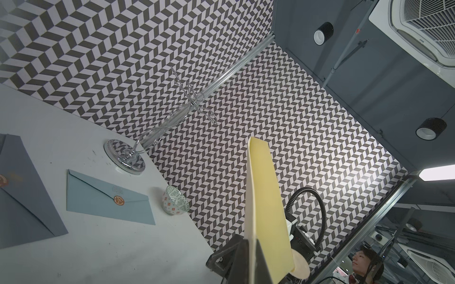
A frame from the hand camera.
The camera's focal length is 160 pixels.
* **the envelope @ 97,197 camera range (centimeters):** 37.9
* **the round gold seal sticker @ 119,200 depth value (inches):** 16.8
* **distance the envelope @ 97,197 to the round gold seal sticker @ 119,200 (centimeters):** 5.4
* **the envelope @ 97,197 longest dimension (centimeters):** 21.3
